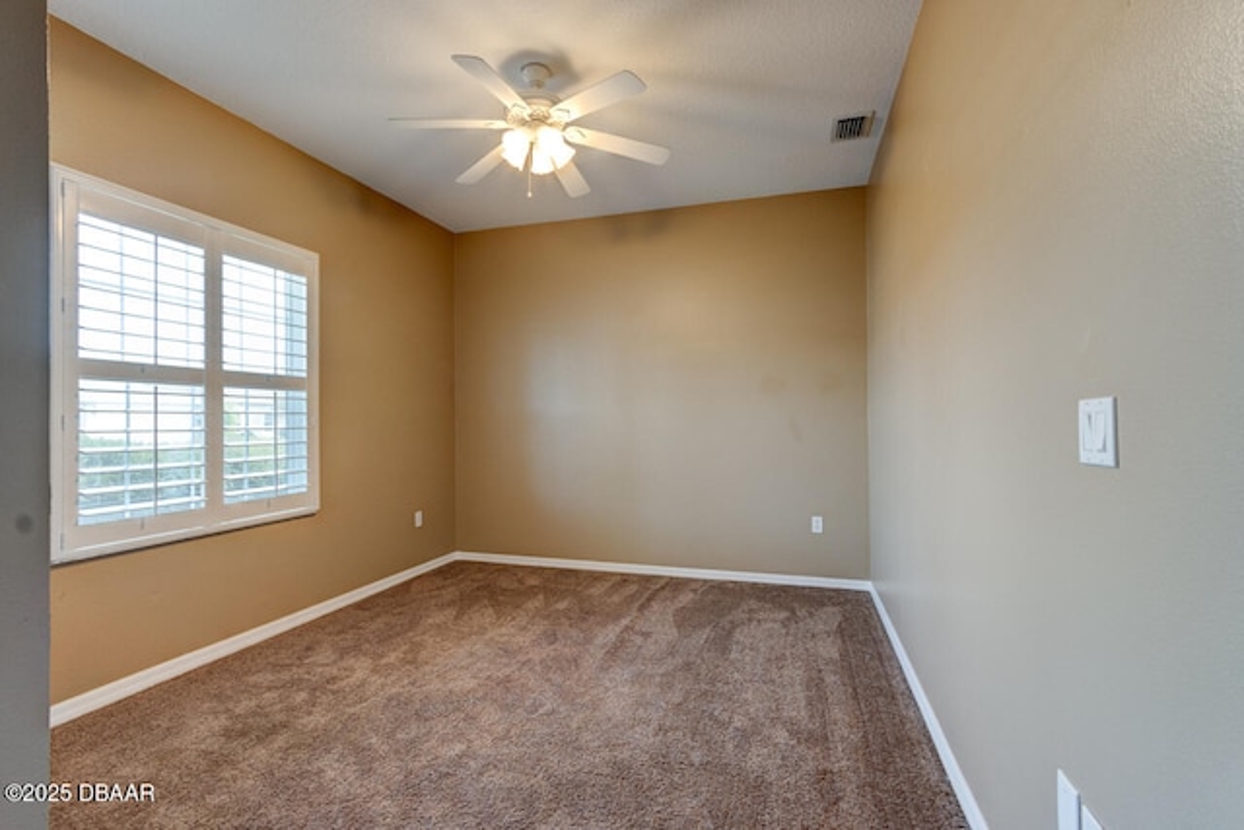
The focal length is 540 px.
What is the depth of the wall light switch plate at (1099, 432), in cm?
90.9
